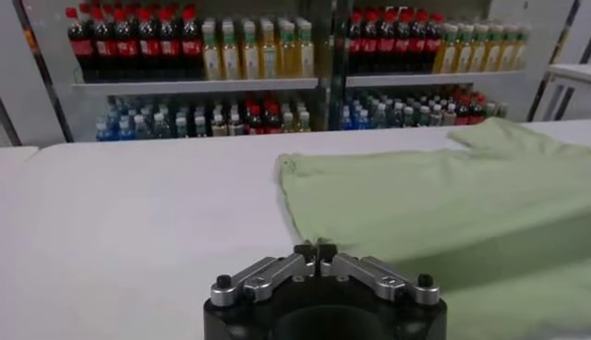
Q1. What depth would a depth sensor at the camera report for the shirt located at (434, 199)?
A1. roughly 39.3 cm

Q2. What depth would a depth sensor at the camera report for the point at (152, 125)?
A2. roughly 119.4 cm

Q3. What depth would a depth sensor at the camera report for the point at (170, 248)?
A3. roughly 31.2 cm

